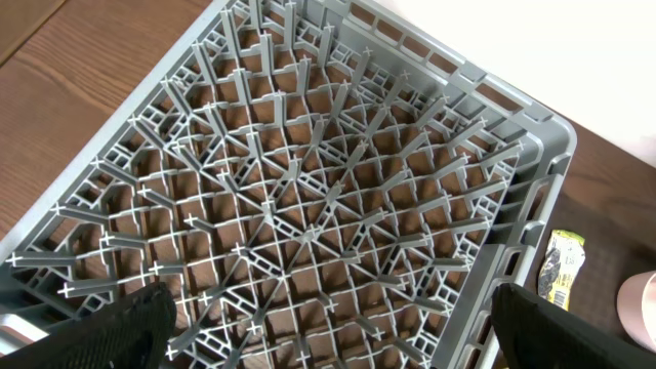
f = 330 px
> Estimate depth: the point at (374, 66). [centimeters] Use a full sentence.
The point at (374, 66) lies at roughly 48.0 cm from the camera.
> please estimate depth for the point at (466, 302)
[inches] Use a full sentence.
Measured from the camera, the point at (466, 302) is 15.8 in away.
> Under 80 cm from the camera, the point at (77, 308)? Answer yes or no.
yes
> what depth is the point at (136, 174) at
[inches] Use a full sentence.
The point at (136, 174) sits 16.3 in from the camera.
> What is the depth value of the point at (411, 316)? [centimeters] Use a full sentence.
Relative to the camera, the point at (411, 316) sits at a depth of 41.2 cm.
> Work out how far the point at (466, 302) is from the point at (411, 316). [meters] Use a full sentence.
The distance from the point at (466, 302) to the point at (411, 316) is 0.069 m.
